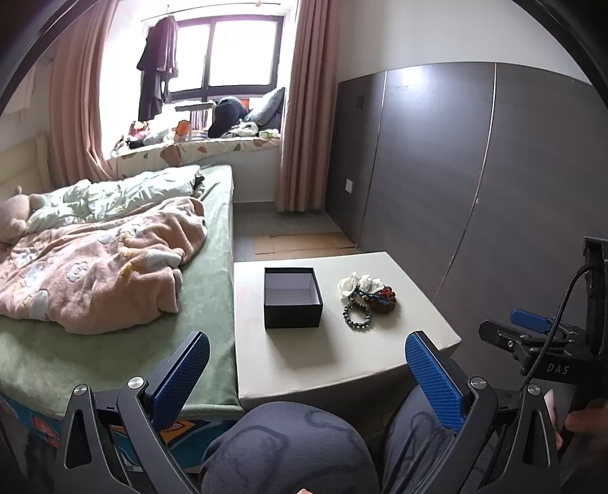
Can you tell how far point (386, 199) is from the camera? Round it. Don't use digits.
One hundred twenty centimetres.
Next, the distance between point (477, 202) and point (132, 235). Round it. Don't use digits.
One hundred nine centimetres.
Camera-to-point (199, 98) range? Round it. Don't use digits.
One hundred ninety-eight centimetres.
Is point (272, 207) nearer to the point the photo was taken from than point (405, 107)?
No.
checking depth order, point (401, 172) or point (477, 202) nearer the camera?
Point (477, 202).
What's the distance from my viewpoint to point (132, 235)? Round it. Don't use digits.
Forty-nine centimetres.
